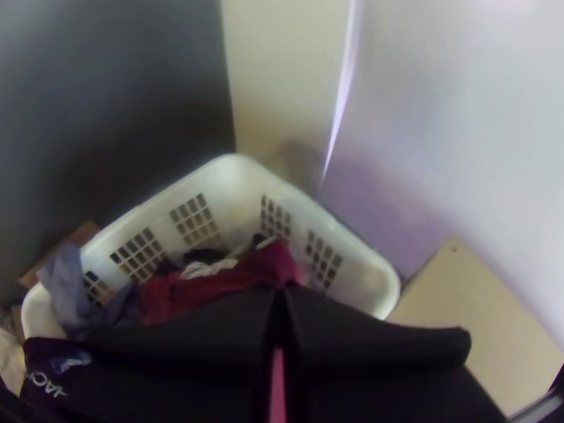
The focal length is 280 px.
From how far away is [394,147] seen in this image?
1.889 ft

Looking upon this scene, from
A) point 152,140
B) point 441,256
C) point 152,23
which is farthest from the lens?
point 152,140

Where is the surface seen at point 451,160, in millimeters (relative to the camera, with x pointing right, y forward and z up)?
(336, 469, 101)

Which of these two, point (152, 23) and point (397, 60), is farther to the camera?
point (152, 23)

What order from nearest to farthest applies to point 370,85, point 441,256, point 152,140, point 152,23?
point 441,256
point 370,85
point 152,23
point 152,140

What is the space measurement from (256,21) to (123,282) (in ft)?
2.606

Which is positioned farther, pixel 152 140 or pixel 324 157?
pixel 152 140

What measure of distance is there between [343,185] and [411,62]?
433mm

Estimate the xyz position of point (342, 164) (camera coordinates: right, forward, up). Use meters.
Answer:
(0.170, 0.761, 0.131)

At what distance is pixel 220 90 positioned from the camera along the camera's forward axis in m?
1.030

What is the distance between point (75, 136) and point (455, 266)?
1.085 m

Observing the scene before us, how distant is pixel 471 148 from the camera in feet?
1.372

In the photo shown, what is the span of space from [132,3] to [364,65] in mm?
707

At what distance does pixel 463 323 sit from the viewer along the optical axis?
33.1 cm

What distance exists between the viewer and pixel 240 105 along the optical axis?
3.490 feet

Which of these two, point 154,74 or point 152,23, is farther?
point 154,74

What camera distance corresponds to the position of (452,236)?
1.401 feet

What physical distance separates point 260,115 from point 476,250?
32.71 inches

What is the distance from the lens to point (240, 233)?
2.077 ft

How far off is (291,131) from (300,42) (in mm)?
309

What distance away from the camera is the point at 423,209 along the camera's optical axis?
0.594 meters

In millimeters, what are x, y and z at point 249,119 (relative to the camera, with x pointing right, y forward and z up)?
(-132, 1069, 372)

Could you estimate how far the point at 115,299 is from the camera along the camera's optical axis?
0.479 meters
